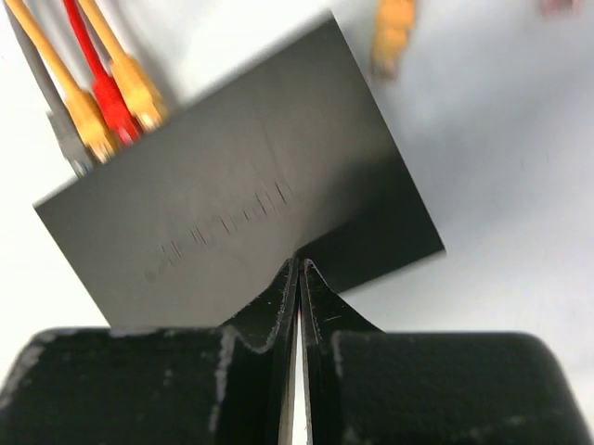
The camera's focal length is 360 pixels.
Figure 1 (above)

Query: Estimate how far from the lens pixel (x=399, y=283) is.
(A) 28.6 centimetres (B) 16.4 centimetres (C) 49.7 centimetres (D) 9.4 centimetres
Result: (B)
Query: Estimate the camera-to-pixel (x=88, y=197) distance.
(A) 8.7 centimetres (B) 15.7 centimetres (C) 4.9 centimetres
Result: (B)
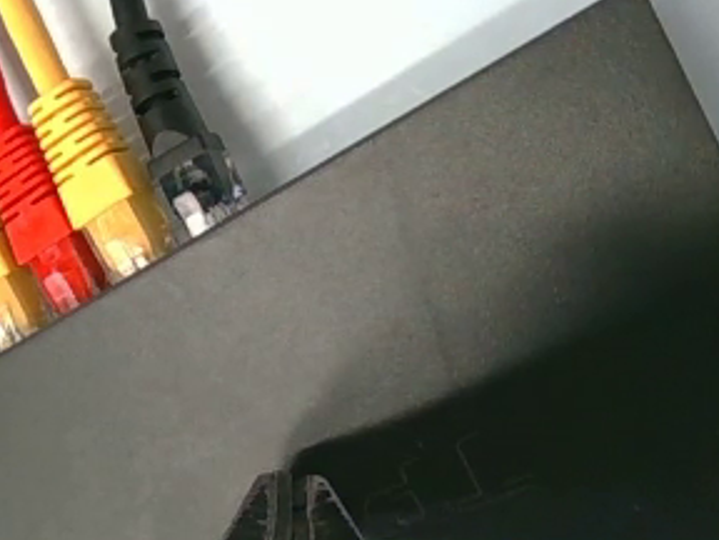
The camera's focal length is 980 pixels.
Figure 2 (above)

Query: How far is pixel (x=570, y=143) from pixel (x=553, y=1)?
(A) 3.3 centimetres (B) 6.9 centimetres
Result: (A)
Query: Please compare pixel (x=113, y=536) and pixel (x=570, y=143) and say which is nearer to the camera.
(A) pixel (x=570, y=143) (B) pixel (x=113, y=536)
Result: (A)
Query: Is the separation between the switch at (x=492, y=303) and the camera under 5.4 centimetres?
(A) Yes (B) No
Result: (B)
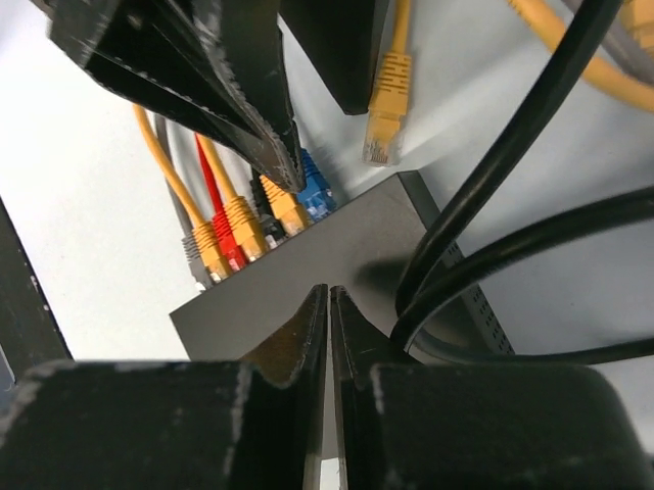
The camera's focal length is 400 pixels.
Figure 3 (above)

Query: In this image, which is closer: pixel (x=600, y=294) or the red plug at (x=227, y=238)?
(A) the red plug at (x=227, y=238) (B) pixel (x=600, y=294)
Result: (B)
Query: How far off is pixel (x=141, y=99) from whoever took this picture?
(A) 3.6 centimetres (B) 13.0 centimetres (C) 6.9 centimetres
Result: (B)
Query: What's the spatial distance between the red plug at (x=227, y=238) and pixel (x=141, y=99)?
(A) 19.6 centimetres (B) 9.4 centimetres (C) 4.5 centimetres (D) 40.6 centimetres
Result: (B)
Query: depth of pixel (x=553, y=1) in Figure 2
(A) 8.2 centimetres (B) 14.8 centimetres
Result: (B)
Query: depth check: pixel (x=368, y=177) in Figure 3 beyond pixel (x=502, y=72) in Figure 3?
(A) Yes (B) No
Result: (A)
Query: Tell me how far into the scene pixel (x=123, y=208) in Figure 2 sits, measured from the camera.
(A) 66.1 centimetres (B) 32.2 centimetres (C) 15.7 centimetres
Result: (C)
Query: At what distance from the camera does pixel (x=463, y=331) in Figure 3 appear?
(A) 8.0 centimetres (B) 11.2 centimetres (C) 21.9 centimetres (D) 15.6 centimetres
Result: (D)
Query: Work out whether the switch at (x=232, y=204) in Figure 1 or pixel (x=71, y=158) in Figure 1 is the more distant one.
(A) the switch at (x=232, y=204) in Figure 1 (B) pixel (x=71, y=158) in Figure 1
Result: (B)
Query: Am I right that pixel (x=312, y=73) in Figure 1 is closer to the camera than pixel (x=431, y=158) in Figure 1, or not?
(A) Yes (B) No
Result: (A)
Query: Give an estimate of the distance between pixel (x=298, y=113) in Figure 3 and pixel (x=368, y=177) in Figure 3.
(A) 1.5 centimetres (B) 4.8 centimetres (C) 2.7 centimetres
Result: (B)
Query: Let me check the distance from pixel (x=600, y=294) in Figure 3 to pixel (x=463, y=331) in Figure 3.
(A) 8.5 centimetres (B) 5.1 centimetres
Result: (B)
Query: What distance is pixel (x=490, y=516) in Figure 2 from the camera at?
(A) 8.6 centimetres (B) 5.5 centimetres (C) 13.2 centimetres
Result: (C)
